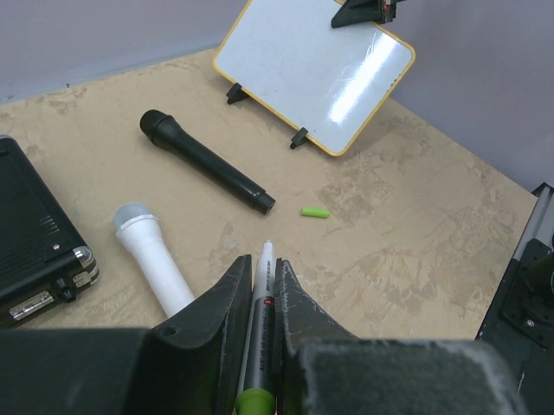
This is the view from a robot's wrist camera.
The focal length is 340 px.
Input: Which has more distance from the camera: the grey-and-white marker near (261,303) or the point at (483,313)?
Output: the point at (483,313)
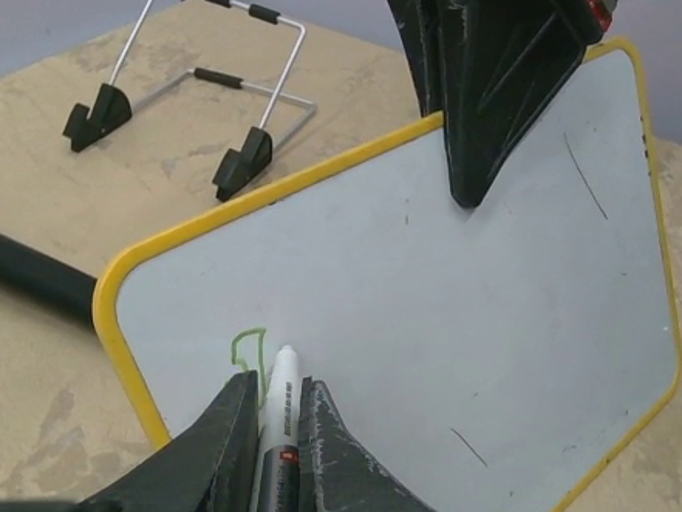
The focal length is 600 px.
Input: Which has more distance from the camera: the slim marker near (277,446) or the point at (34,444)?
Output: the point at (34,444)
